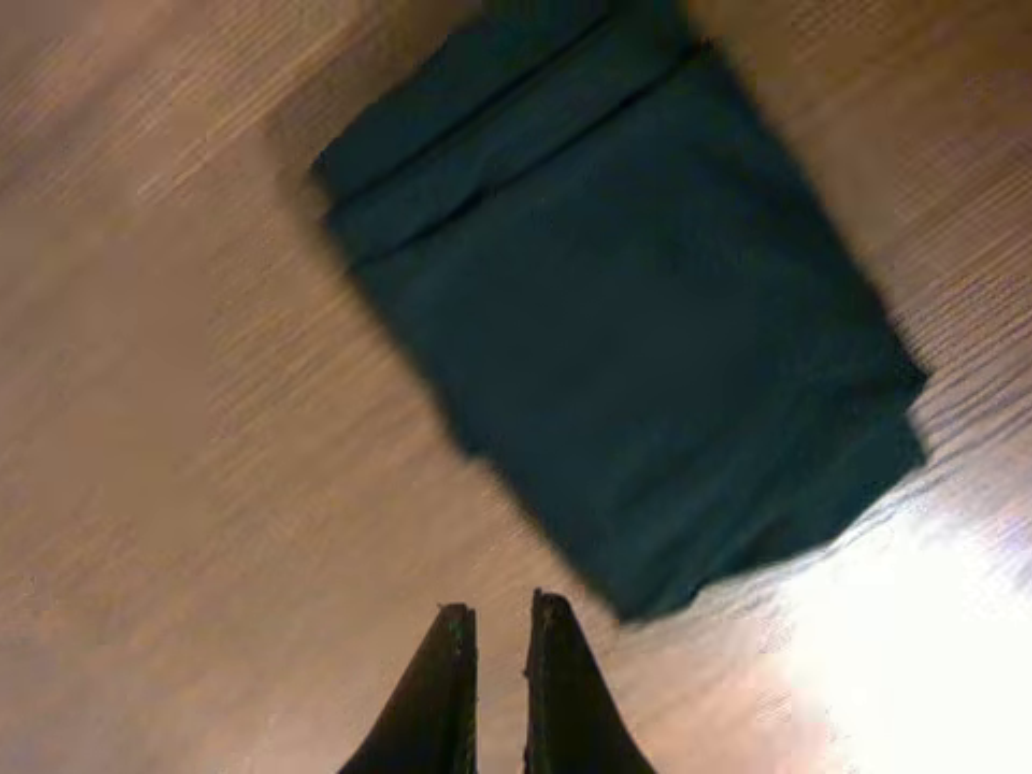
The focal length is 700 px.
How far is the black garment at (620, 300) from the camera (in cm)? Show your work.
Physical size ≈ 16.4 cm
Edge pixels: (445, 412), (804, 184)
Apparent size = √((804 − 445)² + (412 − 184)²) = 425 px
Distance from the camera = focal length × physical size / apparent size = 700 × 16.4 / 425 = 27.0 cm
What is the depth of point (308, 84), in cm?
27.3
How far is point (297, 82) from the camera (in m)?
0.273
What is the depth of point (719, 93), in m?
0.261
